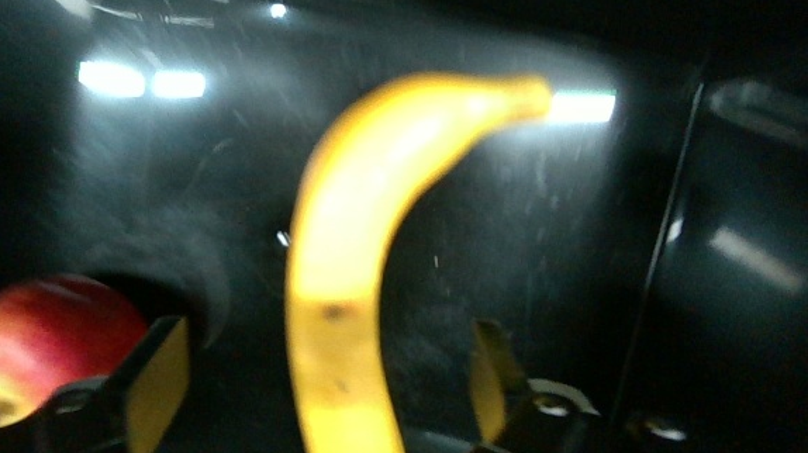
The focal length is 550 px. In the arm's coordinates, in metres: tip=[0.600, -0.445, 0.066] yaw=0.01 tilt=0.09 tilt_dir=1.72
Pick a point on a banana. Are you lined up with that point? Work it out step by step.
Banana: pixel (344, 272)
Going straight down, the gripper lands at: (328, 354)
Error right in the picture ~ 0.005 m
Error up in the picture ~ 0.024 m
Picture right, in the arm's axes = (cos(yaw), sin(yaw)) = (cos(0.01), sin(0.01)) = (1.000, 0.010)
Picture up, in the arm's axes = (-sin(yaw), cos(yaw)) = (-0.010, 1.000)
Move = error right * picture right + error up * picture up = 0.005 * (1.000, 0.010) + 0.024 * (-0.010, 1.000) = (0.005, 0.024) m
Target = tip + move = (0.600, -0.445) + (0.005, 0.024) = (0.605, -0.421) m
Length of the move = sqrt(0.005**2 + 0.024**2) = 0.025 m
Lined up (within 0.02 m)? 0.025 >= 0.02, so no
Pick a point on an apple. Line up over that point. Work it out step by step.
Apple: pixel (21, 346)
Going straight down, the gripper lands at: (328, 354)
Error right in the picture ~ -0.094 m
Error up in the picture ~ 0.003 m
Picture right, in the arm's axes = (cos(yaw), sin(yaw)) = (cos(0.01), sin(0.01)) = (1.000, 0.010)
Picture up, in the arm's axes = (-sin(yaw), cos(yaw)) = (-0.010, 1.000)
Move = error right * picture right + error up * picture up = -0.094 * (1.000, 0.010) + 0.003 * (-0.010, 1.000) = (-0.094, 0.002) m
Target = tip + move = (0.600, -0.445) + (-0.094, 0.002) = (0.506, -0.443) m
Length of the move = sqrt((-0.094)**2 + 0.002**2) = 0.094 m
Lined up to begin with (within 0.02 m)? 0.094 >= 0.02, so no
